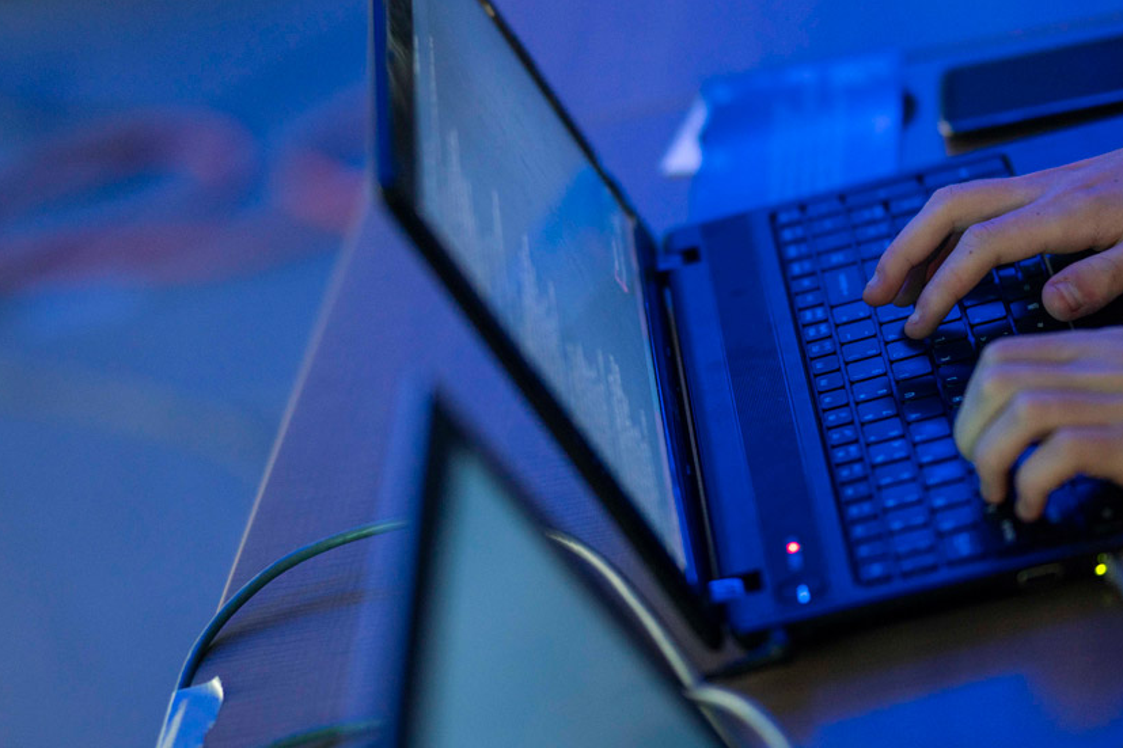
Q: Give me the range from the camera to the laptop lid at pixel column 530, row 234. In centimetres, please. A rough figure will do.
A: ~66 centimetres
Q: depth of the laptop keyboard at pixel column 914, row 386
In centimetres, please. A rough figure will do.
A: ~71 centimetres
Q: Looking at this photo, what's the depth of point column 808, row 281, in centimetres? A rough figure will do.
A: ~78 centimetres
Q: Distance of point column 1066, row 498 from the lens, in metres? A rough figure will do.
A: ~0.64 metres
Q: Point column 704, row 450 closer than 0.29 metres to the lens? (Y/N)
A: N
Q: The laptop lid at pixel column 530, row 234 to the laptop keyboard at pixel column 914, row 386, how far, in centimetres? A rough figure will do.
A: ~18 centimetres
